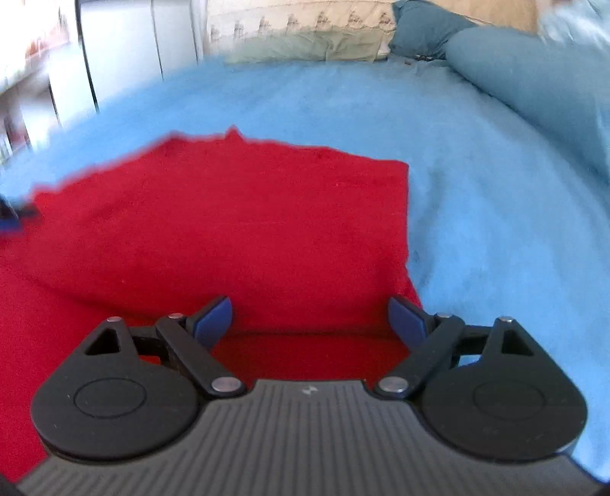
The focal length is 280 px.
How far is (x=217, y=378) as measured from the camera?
6.3 centimetres

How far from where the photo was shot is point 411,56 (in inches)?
37.72

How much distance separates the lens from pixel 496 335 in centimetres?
7.4

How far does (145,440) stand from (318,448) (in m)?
0.035

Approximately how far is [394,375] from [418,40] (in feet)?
4.424

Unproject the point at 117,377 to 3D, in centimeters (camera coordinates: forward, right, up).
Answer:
(5.4, -4.9, -3.1)

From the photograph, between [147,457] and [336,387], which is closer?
[147,457]

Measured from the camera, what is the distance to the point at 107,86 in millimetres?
773

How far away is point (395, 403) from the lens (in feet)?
0.178

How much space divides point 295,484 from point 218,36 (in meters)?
1.692

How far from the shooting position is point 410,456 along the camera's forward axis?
40 millimetres

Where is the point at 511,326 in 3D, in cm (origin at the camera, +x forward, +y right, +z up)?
(7.6, 6.8, -2.5)

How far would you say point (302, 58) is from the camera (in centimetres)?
89.2

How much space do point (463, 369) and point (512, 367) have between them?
16 mm

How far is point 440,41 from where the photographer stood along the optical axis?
85.5cm

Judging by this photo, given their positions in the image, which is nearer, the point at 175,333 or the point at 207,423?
the point at 207,423

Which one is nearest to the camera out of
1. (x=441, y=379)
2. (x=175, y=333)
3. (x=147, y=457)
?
(x=147, y=457)

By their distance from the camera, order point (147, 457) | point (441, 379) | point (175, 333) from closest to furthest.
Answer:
1. point (147, 457)
2. point (441, 379)
3. point (175, 333)

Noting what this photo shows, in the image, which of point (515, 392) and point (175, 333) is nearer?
point (515, 392)

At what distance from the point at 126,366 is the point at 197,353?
0.071 feet

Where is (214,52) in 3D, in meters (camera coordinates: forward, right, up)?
(1.182, -0.518, 1.081)

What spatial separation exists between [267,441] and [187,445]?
16mm

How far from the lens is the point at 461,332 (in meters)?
0.082
